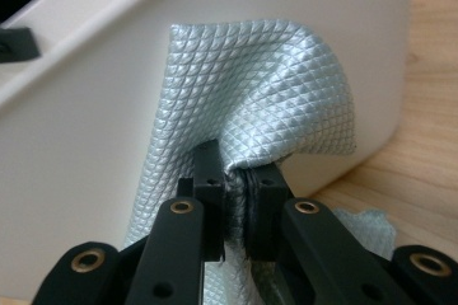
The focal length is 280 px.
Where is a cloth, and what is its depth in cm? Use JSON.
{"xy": [249, 89], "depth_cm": 8.9}
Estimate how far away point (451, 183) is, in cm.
14.8
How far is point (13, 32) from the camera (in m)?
0.19
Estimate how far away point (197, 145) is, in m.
0.10
